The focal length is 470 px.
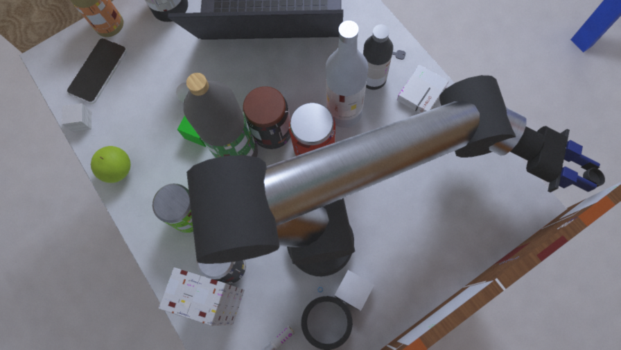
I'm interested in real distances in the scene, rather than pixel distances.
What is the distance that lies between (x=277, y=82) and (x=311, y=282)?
0.44 metres

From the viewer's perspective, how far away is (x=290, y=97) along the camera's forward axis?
3.390ft

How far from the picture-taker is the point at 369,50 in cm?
90.5

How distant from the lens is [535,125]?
1960mm

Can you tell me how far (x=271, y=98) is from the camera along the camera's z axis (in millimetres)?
893

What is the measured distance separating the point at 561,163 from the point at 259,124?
0.53 metres

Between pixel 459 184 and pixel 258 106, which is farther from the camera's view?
pixel 459 184

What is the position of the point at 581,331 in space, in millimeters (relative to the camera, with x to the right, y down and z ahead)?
(987, 569, 1720)

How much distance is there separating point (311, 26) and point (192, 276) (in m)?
0.54

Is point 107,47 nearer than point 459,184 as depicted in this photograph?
No

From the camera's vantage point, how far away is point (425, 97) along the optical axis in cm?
98.9

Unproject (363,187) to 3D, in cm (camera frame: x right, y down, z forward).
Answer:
(7.4, 1.8, 65.6)

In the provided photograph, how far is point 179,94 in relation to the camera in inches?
39.63

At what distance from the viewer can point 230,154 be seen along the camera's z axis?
88.6 cm

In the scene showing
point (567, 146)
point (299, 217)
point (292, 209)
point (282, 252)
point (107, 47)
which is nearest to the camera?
point (292, 209)

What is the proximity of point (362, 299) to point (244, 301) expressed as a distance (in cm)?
22.7

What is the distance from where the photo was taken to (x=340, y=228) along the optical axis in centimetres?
71.0
